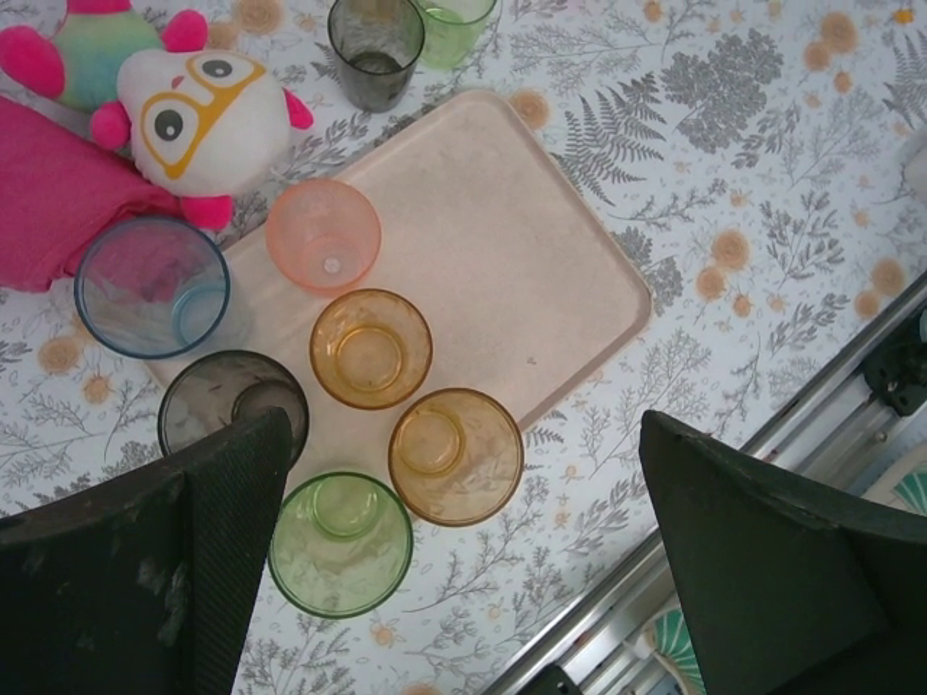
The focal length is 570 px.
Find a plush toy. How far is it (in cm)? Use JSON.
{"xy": [204, 116], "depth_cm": 39.3}
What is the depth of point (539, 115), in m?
0.53
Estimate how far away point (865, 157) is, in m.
0.59
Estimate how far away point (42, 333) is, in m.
0.44
